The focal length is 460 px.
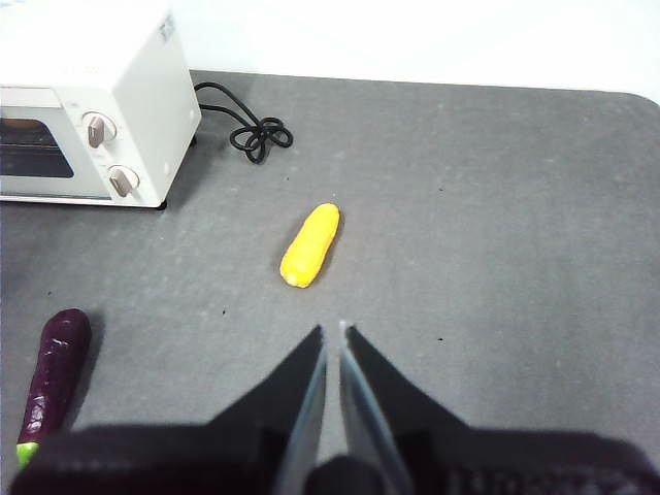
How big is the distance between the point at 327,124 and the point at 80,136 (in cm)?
37.6

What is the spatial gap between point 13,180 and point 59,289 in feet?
0.52

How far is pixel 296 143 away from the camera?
2.416 ft

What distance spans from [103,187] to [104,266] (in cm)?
9.8

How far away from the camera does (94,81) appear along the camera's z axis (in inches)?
18.62

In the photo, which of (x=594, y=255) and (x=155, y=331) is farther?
(x=594, y=255)

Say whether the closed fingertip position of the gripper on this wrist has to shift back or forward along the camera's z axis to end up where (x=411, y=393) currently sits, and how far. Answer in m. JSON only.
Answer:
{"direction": "back", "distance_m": 0.042}

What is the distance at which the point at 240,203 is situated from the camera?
0.65 meters

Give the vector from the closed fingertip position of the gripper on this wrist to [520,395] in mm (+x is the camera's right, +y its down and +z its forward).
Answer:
(184, 125, 338)

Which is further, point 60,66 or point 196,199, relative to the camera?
point 196,199

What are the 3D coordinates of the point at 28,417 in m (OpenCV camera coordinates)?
(-0.282, 0.156, 0.423)

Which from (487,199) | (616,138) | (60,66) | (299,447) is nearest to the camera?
(299,447)

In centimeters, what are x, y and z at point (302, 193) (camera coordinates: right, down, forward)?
(-5.1, -7.5, 66.3)

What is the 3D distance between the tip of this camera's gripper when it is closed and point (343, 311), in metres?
0.41

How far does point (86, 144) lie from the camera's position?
0.52 metres

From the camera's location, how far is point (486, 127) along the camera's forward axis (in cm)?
76.0

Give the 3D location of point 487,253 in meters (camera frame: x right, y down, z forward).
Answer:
(0.189, 0.009, 0.591)

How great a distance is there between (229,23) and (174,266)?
46.4 centimetres

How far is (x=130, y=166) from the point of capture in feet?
1.79

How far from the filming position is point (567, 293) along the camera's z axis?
550mm

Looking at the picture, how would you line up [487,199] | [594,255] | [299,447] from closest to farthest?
[299,447]
[594,255]
[487,199]

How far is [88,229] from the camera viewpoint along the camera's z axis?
0.62 meters

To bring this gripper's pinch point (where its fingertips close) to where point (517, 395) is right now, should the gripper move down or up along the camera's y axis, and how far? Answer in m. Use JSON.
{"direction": "down", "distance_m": 0.125}

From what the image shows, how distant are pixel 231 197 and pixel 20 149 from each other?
0.827ft

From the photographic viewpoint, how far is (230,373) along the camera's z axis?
0.49 meters

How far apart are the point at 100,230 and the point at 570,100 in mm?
777
